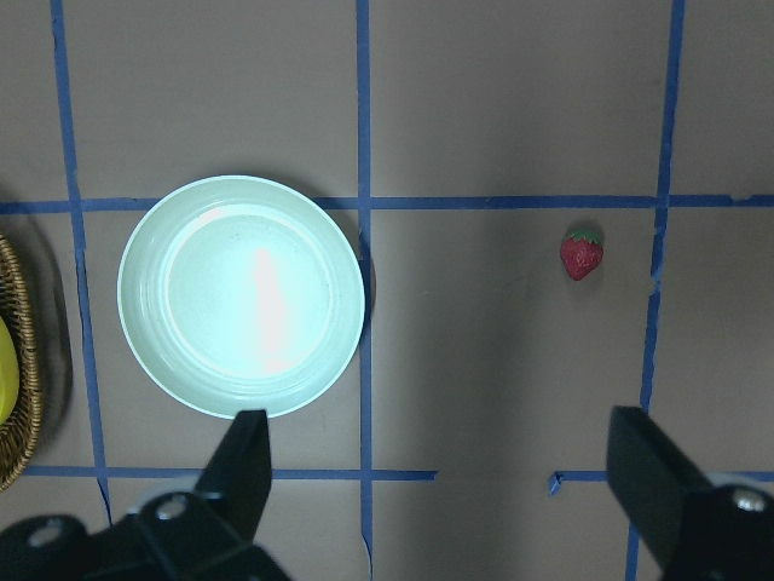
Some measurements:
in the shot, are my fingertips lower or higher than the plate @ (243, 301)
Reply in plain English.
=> The fingertips are lower in the shot.
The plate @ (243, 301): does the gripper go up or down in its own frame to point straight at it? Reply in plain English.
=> For pointing at the plate @ (243, 301), the required vertical shift in gripper coordinates is down.
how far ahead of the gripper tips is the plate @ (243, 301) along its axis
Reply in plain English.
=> Measured along the approach axis, the fingertips are short of the plate @ (243, 301) by 30.6 cm.
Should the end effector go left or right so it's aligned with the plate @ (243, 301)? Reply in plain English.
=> To reach the plate @ (243, 301), the hand has to go left.
